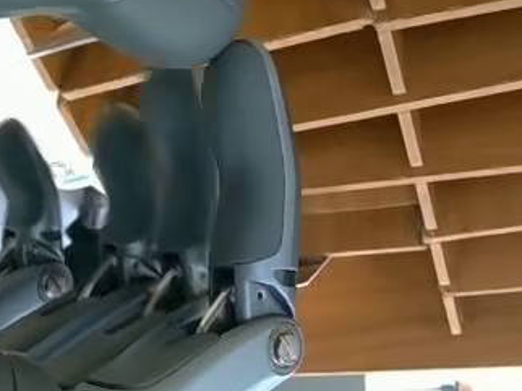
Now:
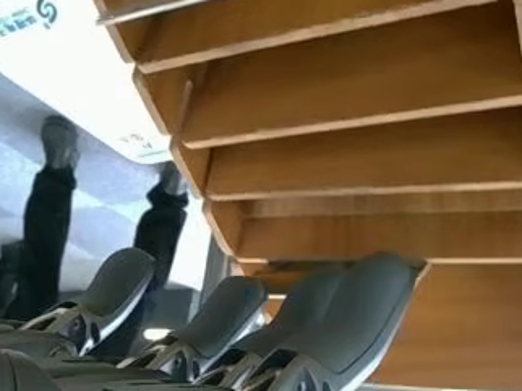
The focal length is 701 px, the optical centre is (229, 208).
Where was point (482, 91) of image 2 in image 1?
[358, 105]
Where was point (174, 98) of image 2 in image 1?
[95, 122]
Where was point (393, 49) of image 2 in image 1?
[284, 72]
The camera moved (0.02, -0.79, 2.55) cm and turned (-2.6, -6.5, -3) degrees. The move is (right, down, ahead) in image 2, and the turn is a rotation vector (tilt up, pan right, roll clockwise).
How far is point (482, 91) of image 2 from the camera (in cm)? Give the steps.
Match in image 1: (358, 105)
Lens distortion: small
Corrected for the turn = (358, 105) rotated by (2.6, 6.5, 3) degrees = (450, 78)
Shift in x = 450 − 482 = -32 px
Pixels from centre = 450 − 229 = 221 px
Depth = (focal length × move right − pixels from centre × move ahead) ÷ shift = (701 × 0.02 − 221 × 2.55) ÷ (-32) = (14.02 − 563.55) ÷ (-32) = -549.53 ÷ (-32) = 17.2 cm
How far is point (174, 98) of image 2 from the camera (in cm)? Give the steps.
Match in image 1: (95, 122)
Lens distortion: small
Corrected for the turn = (95, 122) rotated by (2.6, 6.5, 3) degrees = (181, 86)
Shift in y = 86 − 98 = -12 px
Pixels from centre = 86 − 208 = -122 px
Depth = (focal length × move down − pixels from centre × move ahead) ÷ shift = (701 × (-0.79) − (-122) × 2.55) ÷ (-12) = (-553.79 − (-311.1)) ÷ (-12) = -242.69 ÷ (-12) = 20.2 cm
